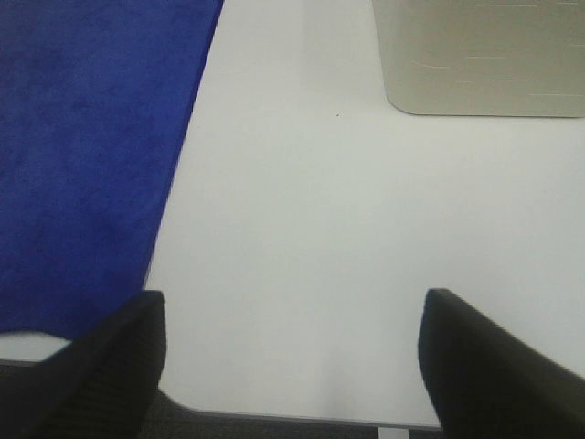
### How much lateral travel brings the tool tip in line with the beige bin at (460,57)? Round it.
For the beige bin at (460,57): 15 cm right.

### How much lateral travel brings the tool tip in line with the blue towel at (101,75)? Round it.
For the blue towel at (101,75): 19 cm left.

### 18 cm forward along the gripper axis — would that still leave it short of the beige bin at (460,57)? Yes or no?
yes

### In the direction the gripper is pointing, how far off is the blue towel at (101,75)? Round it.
Approximately 39 cm.

